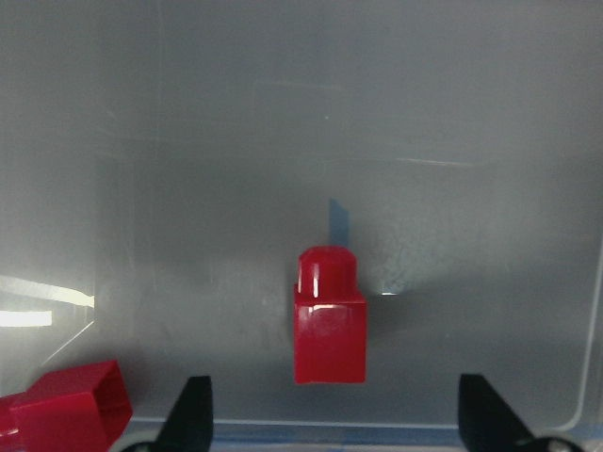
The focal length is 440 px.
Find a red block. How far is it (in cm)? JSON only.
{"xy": [331, 325], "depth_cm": 18.6}
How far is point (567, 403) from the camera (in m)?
0.237
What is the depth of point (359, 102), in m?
0.209
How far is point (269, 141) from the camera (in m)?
0.210
